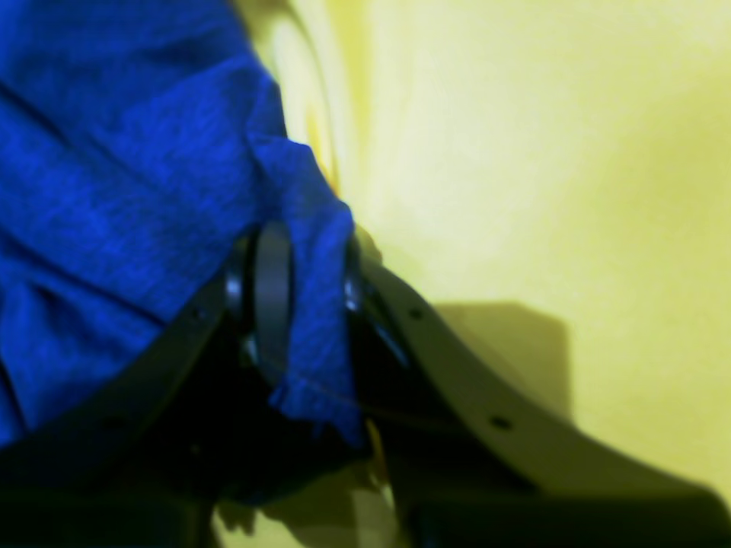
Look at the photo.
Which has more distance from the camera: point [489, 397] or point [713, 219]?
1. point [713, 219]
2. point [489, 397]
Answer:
1
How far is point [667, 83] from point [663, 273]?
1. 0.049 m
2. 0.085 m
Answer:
1
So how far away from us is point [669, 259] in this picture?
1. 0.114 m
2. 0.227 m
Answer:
1
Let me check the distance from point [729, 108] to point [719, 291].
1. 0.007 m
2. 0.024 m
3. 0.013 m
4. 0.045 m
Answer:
4
